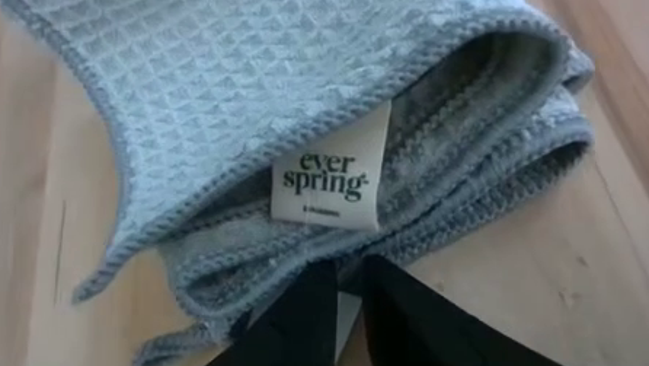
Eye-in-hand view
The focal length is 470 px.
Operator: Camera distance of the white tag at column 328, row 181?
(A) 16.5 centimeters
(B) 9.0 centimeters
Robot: (B) 9.0 centimeters
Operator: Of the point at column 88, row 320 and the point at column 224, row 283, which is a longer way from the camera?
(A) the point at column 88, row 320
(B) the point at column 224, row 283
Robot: (A) the point at column 88, row 320
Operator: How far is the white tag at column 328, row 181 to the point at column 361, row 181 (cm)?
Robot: 0.6 centimeters
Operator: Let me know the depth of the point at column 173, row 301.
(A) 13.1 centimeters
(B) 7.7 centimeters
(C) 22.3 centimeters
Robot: (A) 13.1 centimeters
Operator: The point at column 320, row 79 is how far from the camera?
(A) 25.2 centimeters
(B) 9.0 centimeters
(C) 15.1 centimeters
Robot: (B) 9.0 centimeters
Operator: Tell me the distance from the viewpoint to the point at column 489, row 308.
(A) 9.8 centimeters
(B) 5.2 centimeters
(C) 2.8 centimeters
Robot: (A) 9.8 centimeters
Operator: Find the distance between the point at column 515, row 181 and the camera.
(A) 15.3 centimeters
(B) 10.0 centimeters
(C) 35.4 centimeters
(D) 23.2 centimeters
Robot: (B) 10.0 centimeters
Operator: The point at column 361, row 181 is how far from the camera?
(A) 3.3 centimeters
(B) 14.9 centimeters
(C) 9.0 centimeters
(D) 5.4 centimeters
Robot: (C) 9.0 centimeters
